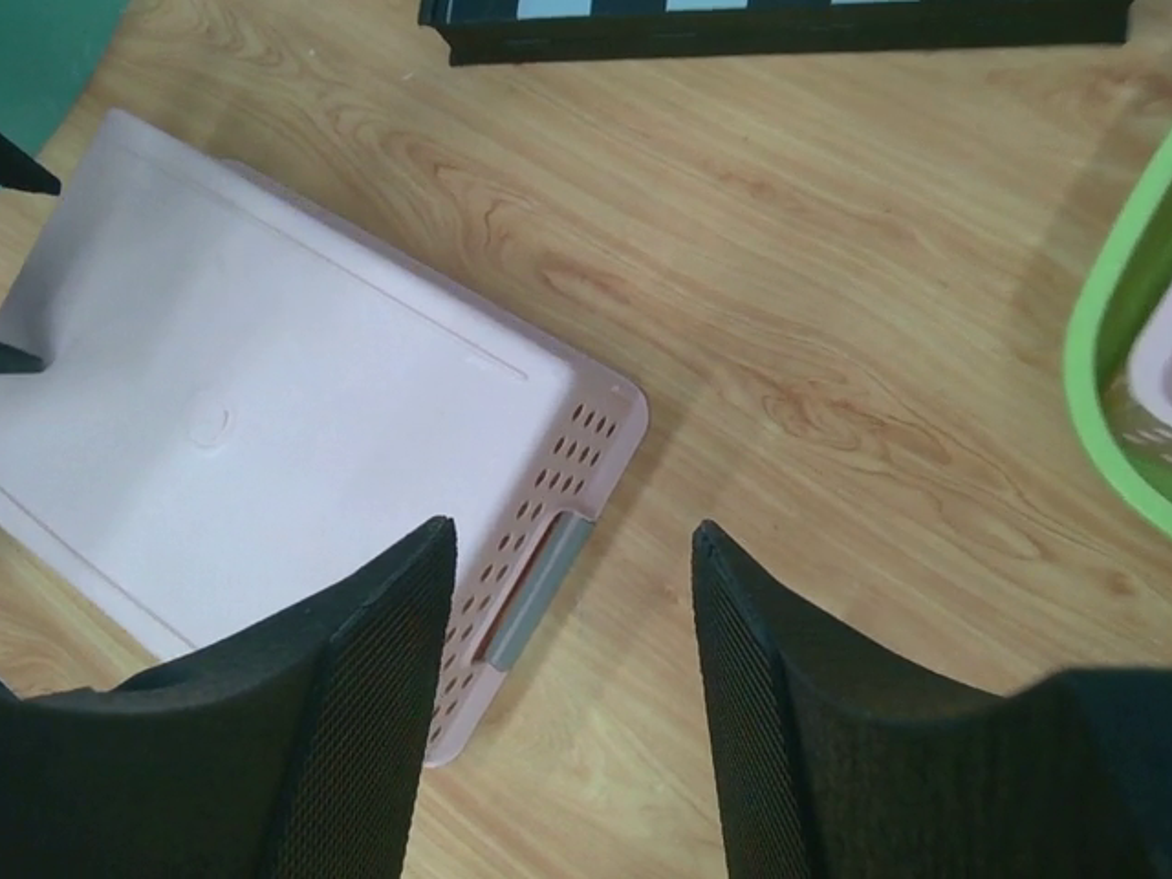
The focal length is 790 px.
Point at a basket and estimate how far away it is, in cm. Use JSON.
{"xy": [288, 401], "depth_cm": 31.9}
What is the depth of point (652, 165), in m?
0.381
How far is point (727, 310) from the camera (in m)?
0.364
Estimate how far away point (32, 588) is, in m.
0.446
